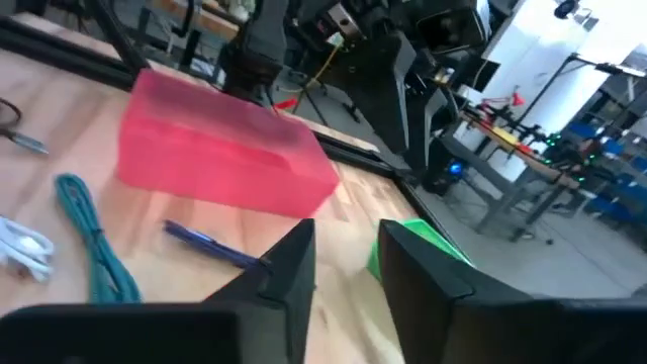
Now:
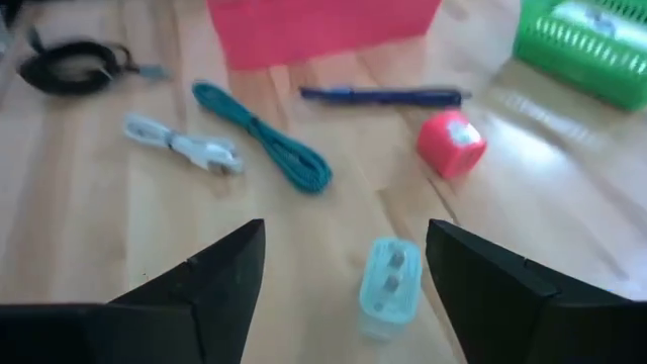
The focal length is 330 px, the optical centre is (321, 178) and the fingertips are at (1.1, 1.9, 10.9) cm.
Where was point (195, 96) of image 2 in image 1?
[55, 186]
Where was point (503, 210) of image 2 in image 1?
out of view
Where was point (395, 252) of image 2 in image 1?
out of view
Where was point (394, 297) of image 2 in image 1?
out of view
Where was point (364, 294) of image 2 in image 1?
out of view
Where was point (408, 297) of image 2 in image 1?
out of view
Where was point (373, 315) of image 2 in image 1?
out of view
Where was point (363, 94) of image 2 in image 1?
[222, 247]
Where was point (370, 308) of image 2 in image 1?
out of view
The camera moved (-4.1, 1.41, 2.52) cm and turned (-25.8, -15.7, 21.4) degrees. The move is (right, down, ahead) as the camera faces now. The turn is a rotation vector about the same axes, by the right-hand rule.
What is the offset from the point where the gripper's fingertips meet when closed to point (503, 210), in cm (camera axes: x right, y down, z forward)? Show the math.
Same point in image 1: out of view, so can't triangulate
Depth by eye ≈ 24.1 cm
Right of the camera ≈ 13.5 cm
Down from the camera ≈ 2.4 cm
From the fingertips = (right, down, depth) - fingertips = (13.5, 2.4, 24.1) - (1.1, 1.9, 10.9) = (12.4, 0.5, 13.2) cm
Would the fingertips close on that exact spot? no
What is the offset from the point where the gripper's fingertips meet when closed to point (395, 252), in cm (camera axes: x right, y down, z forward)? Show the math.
Same point in image 1: out of view, so can't triangulate
Depth by eye ≈ 17.7 cm
Right of the camera = (x - centre x) · depth / focal length = (395 - 321) · 17.7 / 330 = 4.0 cm
Down from the camera = (y - centre y) · depth / focal length = (252 - 178) · 17.7 / 330 = 4.0 cm
From the fingertips = (right, down, depth) - fingertips = (4.0, 4.0, 17.7) - (1.1, 1.9, 10.9) = (2.9, 2.1, 6.8) cm
Would the fingertips close on that exact spot? no
